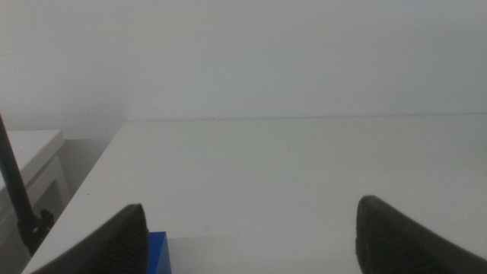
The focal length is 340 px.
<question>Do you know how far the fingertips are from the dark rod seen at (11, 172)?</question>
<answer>about 41.3 cm</answer>
